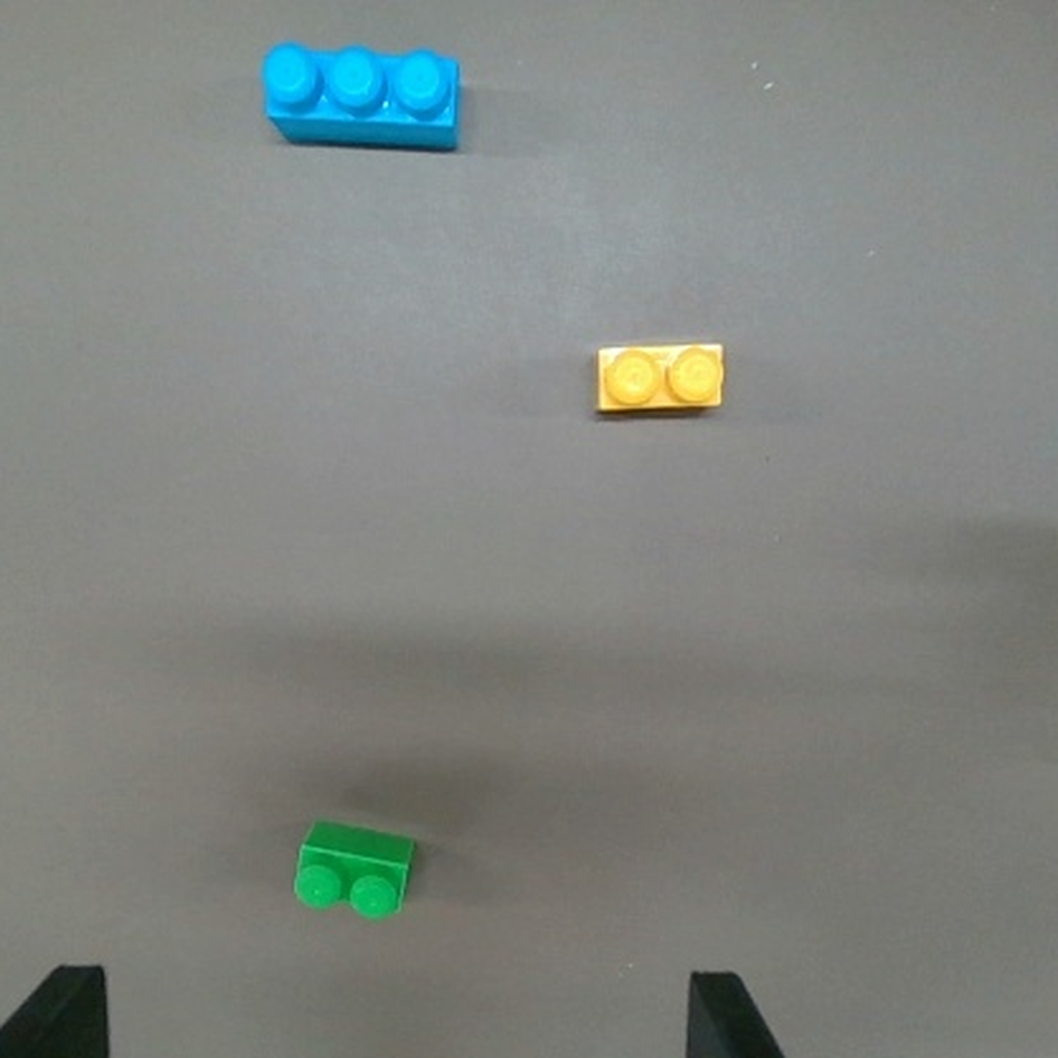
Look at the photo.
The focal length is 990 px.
A grasp on the green brick requires a jaw opening of about 41 millimetres.
From the image, the width of the yellow block is estimated at 32 millimetres.
The true length of the yellow block, not its pixel size, is 61 millimetres.
